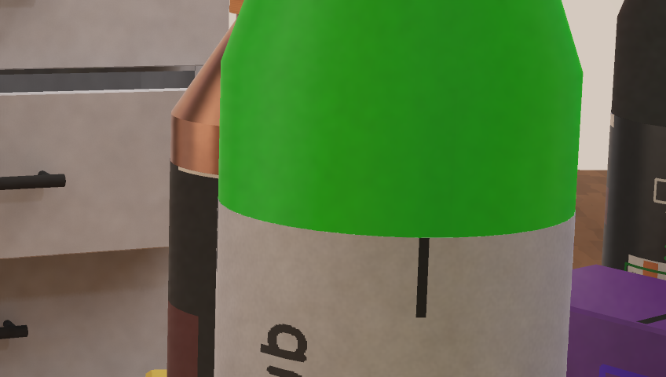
> Work out how far the spot at (192, 97) is from the camera's viewpoint. I need it in millimetres.
Close to 488 mm.
> At what distance from the camera does the spot at (217, 57) appear? I need it in millimetres.
It's about 490 mm away.
> Check whether the distance from the camera to the spot at (182, 145) exceeds 220 mm. Reply YES or NO.
YES
> The spot at (605, 291) further away than the spot at (38, 137)? Reply YES or NO.
NO
> How much distance separates the camera from the spot at (583, 229)? I need it in millimetres.
The camera is 4188 mm from the spot at (583, 229).
